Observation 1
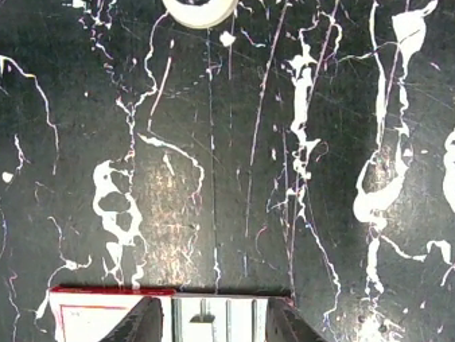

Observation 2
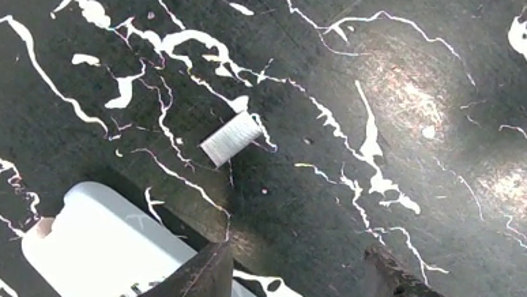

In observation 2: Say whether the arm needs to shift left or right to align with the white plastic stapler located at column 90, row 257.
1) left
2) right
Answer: 1
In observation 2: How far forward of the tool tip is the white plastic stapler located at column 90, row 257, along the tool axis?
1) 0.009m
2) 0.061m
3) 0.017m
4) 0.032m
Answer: 4
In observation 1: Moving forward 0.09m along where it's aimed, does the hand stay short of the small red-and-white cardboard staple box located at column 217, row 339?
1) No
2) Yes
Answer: 1
